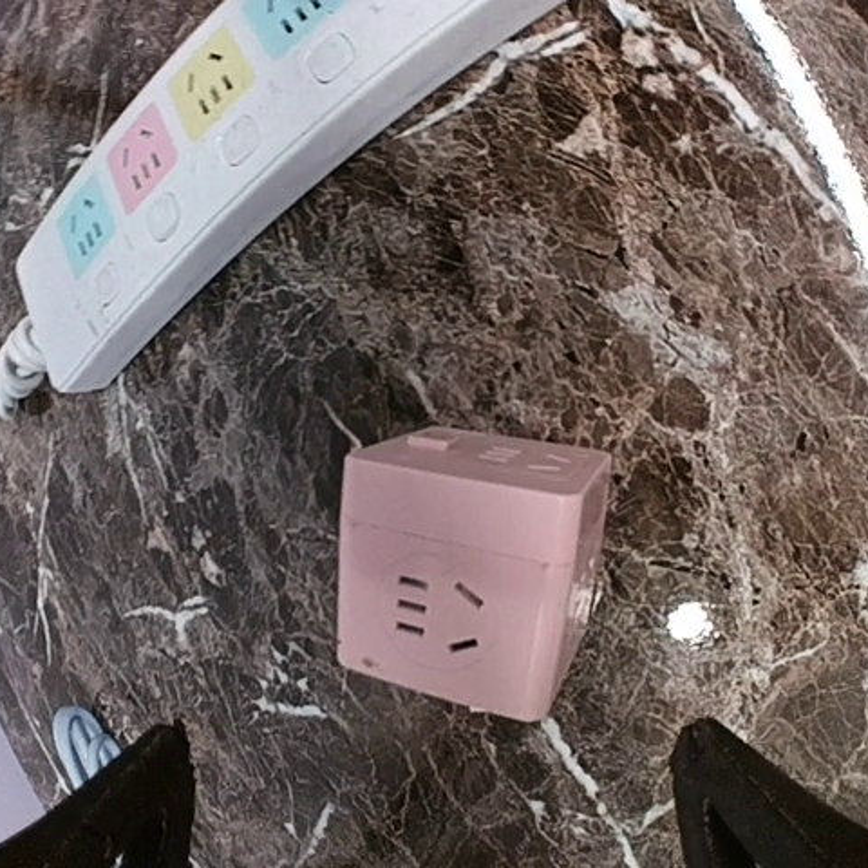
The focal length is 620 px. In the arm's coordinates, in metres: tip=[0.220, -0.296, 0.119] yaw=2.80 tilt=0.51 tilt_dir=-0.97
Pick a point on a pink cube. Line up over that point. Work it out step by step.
Pink cube: pixel (471, 532)
Where the gripper would land: (525, 647)
Error right in the picture ≈ -0.013 m
Error up in the picture ≈ 0.027 m
Picture right, in the arm's axes = (cos(yaw), sin(yaw)) = (cos(2.80), sin(2.80)) = (-0.942, 0.335)
Picture up, in the arm's axes = (-sin(yaw), cos(yaw)) = (-0.335, -0.942)
Move = error right × picture right + error up × picture up = -0.013 × (-0.942, 0.335) + 0.027 × (-0.335, -0.942) = (0.003, -0.030) m
Goal = tip + move = (0.220, -0.296) + (0.003, -0.030) = (0.223, -0.326) m
Distance to move = √(0.003² + (-0.030)²) = 0.030 m
Already lined up (within 0.02 m)? 0.030 ≥ 0.02, so no
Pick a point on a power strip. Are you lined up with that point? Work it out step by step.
Power strip: pixel (279, 89)
Where the gripper would land: (525, 647)
Error right in the picture ≈ -0.086 m
Error up in the picture ≈ 0.155 m
Picture right, in the arm's axes = (cos(yaw), sin(yaw)) = (cos(2.80), sin(2.80)) = (-0.942, 0.335)
Picture up, in the arm's axes = (-sin(yaw), cos(yaw)) = (-0.335, -0.942)
Move = error right × picture right + error up × picture up = -0.086 × (-0.942, 0.335) + 0.155 × (-0.335, -0.942) = (0.029, -0.175) m
Goal = tip + move = (0.220, -0.296) + (0.029, -0.175) = (0.249, -0.471) m
Distance to move = √(0.029² + (-0.175)²) = 0.177 m
Lined up (within 0.02 m)? 0.177 ≥ 0.02, so no
